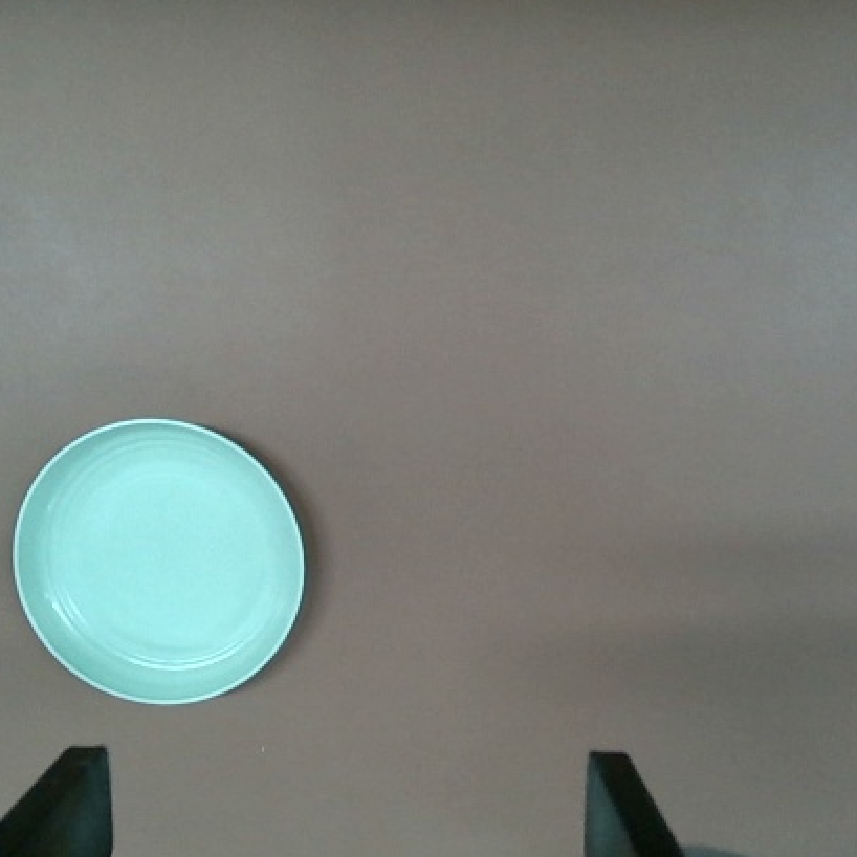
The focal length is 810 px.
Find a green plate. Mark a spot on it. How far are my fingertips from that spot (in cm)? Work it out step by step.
Where the fingertips would meet: pixel (356, 770), depth ≈ 16.4 cm
Green plate: pixel (158, 560), depth ≈ 57.0 cm
Forward = object depth - fingertip depth = 57.0 - 16.4 = 40.6 cm
Right of the fingertips ≈ -16.6 cm
Down from the fingertips ≈ 0.1 cm
Total distance = √(forward² + right² + down²) = √(40.6² + (-16.6)² + 0.1²) = 43.9 cm
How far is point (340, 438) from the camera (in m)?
0.559
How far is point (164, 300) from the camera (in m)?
0.549
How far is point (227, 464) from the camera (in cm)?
55.1
